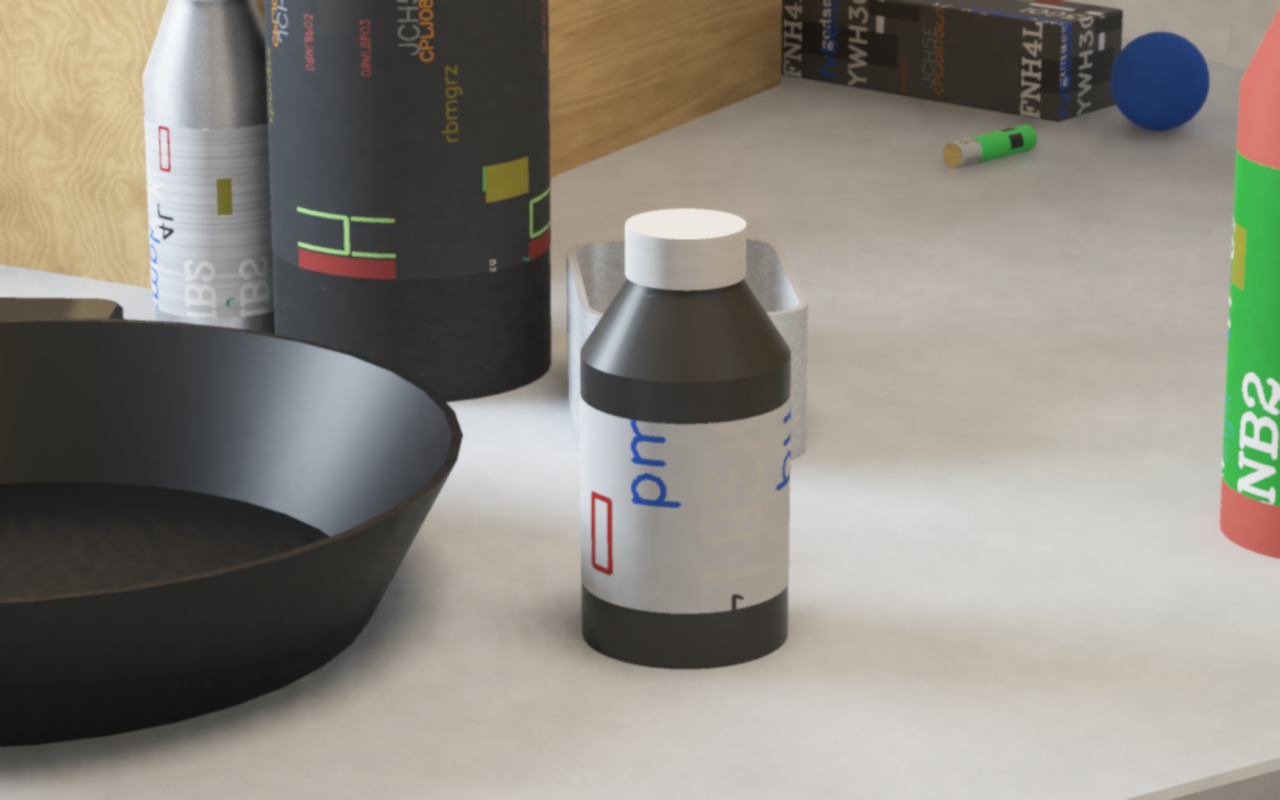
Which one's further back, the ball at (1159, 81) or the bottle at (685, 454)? ball
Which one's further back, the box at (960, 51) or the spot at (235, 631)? box at (960, 51)
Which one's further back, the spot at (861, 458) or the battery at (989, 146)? battery at (989, 146)
